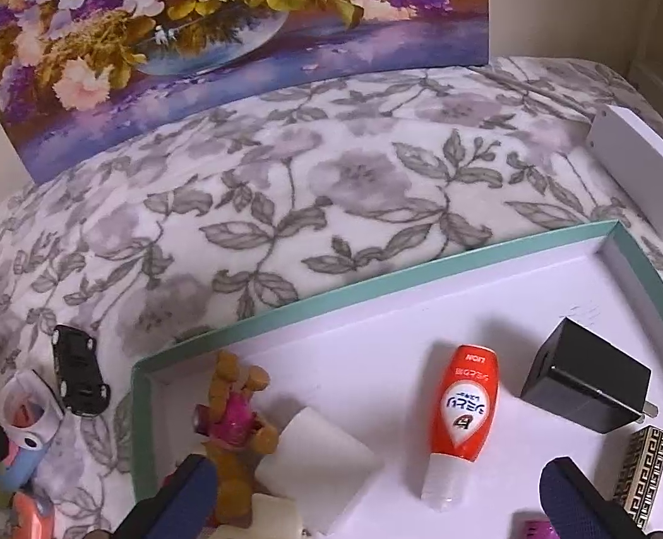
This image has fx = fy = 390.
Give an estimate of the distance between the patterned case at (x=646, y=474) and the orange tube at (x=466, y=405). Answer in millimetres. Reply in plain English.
Straight line: 96 mm.
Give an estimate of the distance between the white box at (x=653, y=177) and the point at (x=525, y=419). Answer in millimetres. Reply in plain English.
Straight line: 204 mm.
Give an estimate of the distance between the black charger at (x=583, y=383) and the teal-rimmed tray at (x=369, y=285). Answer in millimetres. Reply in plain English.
Straight line: 110 mm.
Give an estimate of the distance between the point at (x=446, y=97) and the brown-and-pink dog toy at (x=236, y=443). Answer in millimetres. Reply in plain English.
Straight line: 329 mm.
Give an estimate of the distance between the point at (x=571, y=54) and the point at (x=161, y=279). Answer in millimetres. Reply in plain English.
Straight line: 543 mm.
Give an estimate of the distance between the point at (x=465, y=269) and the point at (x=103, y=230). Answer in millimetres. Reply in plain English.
Straight line: 295 mm.
